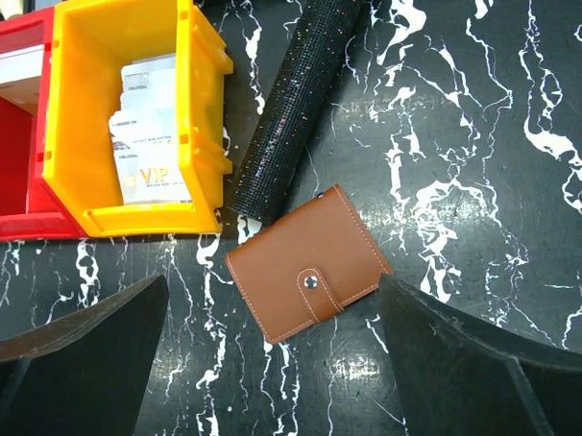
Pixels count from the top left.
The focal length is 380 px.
vertically in the picture, does the brown card holder near [316, 261] go down or up to reach the yellow bin near [100, 36]?
up
Is moving left what the yellow bin near [100, 36] must do to come in line with the stationary gripper? Reply YES or NO.
NO
Seen in this image, does the gripper lie left or right of the brown card holder near [316, 261]?
left
